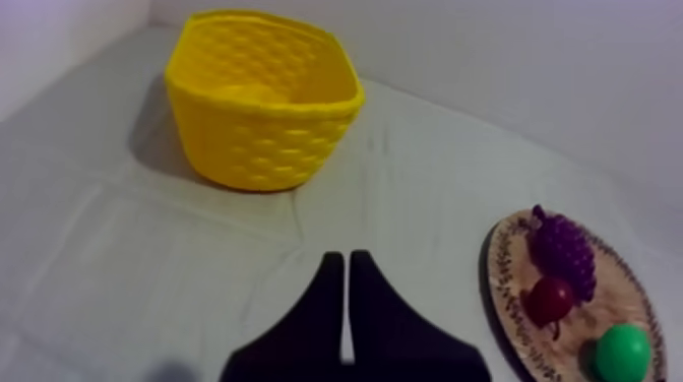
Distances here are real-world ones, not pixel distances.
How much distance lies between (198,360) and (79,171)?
0.808ft

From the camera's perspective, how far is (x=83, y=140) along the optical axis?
0.39 m

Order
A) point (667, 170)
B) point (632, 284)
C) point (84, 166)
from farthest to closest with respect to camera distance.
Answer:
1. point (667, 170)
2. point (632, 284)
3. point (84, 166)

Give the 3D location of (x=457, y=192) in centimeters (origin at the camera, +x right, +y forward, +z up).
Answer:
(15.9, 52.2, 0.2)

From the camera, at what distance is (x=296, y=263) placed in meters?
0.36

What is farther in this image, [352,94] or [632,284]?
[632,284]

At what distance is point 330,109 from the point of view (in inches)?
13.48

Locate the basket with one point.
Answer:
(264, 102)

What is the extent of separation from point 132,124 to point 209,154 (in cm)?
15.3

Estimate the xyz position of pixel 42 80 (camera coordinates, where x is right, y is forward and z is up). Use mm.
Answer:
(-414, 411, 157)

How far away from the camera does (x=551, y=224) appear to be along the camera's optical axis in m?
0.45

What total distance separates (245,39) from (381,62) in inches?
10.55

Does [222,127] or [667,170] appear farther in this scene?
[667,170]

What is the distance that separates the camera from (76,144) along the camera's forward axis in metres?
0.38

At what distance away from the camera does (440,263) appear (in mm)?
414

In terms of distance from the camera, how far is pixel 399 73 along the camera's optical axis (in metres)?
0.68

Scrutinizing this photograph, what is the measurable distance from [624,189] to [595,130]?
176 millimetres

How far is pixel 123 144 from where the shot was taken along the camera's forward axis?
40.1 cm
